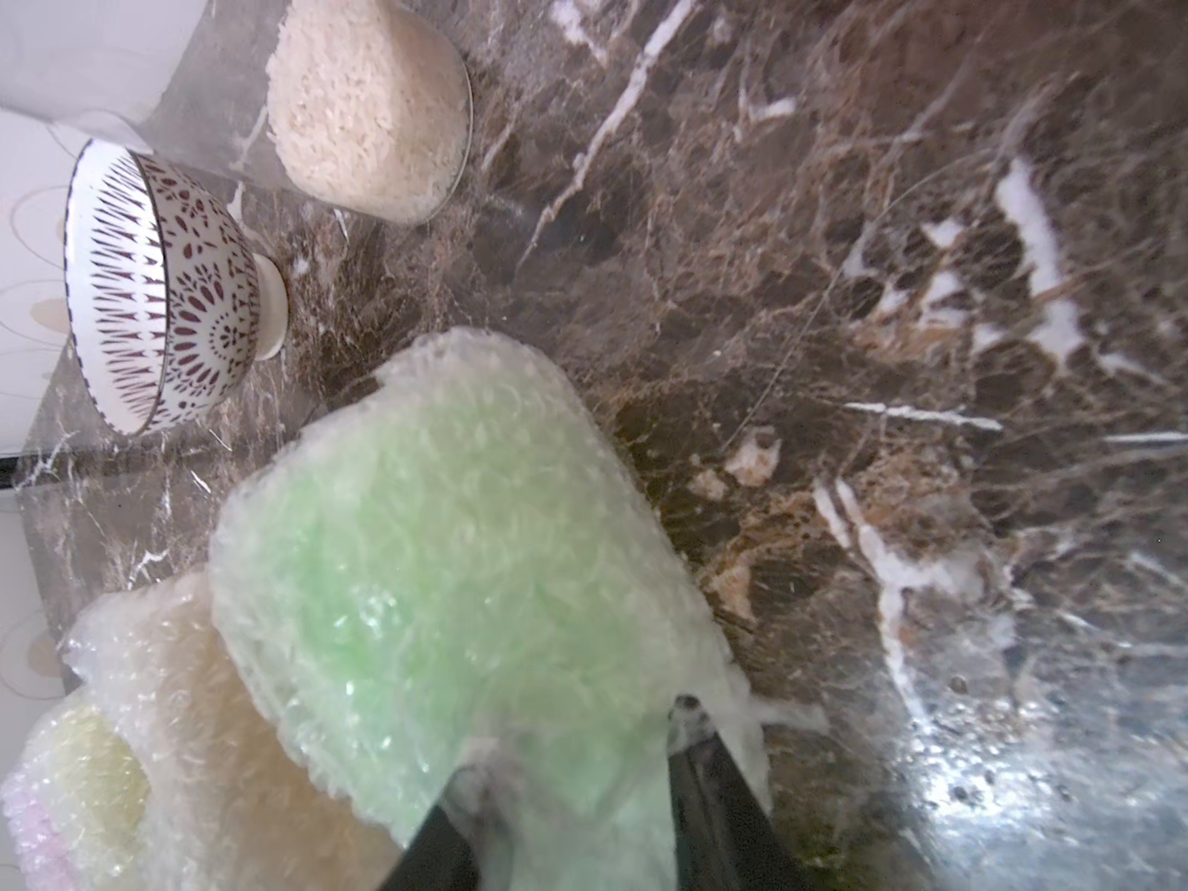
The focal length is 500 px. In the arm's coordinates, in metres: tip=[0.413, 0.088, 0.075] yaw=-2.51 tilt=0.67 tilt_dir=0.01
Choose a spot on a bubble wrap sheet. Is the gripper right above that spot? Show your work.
Bubble wrap sheet: at (73, 793)
Going straight down, the gripper lands at: (707, 611)
Gap right in the image ≈ -0.259 m
Gap up in the image ≈ -0.109 m
Image right, in the arm's axes = (cos(yaw), sin(yaw)) = (cos(-2.51), sin(-2.51)) = (-0.807, -0.590)
Image up, in the arm's axes = (-sin(yaw), cos(yaw)) = (0.590, -0.807)
Move = gap right × image right + gap up × image up = -0.259 × (-0.807, -0.590) + (-0.109) × (0.590, -0.807) = (0.145, 0.241) m
Target = tip + move = (0.413, 0.088) + (0.145, 0.241) = (0.558, 0.329) m
Length of the move = √(0.145² + 0.241²) = 0.281 m
Lined up (within 0.02 m)? 0.281 ≥ 0.02, so no
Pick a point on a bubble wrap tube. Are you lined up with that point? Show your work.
Bubble wrap tube: at (241, 824)
Going straight down, the gripper lands at: (707, 611)
Gap right in the image ≈ -0.114 m
Gap up in the image ≈ -0.061 m
Image right, in the arm's axes = (cos(yaw), sin(yaw)) = (cos(-2.51), sin(-2.51)) = (-0.807, -0.590)
Image up, in the arm's axes = (-sin(yaw), cos(yaw)) = (0.590, -0.807)
Move = gap right × image right + gap up × image up = -0.114 × (-0.807, -0.590) + (-0.061) × (0.590, -0.807) = (0.056, 0.116) m
Target = tip + move = (0.413, 0.088) + (0.056, 0.116) = (0.469, 0.204) m
Length of the move = √(0.056² + 0.116²) = 0.129 m
Lined up (within 0.02 m)? 0.129 ≥ 0.02, so no
